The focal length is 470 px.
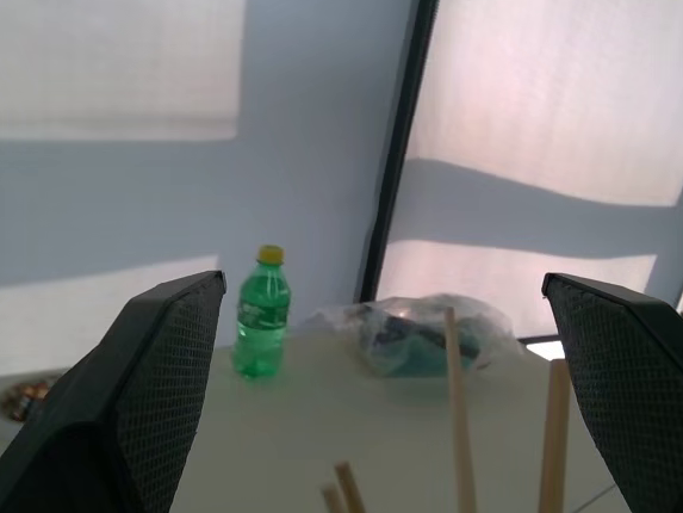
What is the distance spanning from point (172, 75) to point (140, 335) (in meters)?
0.702

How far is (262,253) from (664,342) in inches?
19.88

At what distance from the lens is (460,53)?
0.952 metres

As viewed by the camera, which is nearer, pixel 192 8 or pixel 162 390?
pixel 162 390

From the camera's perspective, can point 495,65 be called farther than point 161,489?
Yes

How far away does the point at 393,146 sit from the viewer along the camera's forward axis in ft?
3.097

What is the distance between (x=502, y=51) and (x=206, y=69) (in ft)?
2.103

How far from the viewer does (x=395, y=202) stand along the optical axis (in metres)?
1.002

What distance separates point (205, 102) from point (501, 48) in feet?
2.121

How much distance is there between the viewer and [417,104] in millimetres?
954

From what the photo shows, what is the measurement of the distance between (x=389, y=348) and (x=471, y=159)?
638mm

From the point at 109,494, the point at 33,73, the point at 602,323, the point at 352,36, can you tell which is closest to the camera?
the point at 109,494

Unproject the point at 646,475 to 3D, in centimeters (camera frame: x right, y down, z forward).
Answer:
(4.6, 3.3, 7.1)

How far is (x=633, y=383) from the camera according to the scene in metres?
0.074

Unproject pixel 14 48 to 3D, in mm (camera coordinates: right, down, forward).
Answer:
(-402, -257, 571)

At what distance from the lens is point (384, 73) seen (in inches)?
34.47

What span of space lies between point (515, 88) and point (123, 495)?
3.776ft

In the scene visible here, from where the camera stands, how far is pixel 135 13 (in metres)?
0.625

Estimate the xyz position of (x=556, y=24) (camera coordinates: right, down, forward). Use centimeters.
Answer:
(47.7, -51.7, 103.0)

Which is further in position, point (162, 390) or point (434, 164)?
point (434, 164)

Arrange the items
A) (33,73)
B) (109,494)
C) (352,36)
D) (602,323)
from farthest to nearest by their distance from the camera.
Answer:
1. (352,36)
2. (33,73)
3. (602,323)
4. (109,494)

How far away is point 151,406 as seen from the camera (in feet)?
0.223

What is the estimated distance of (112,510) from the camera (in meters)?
0.063
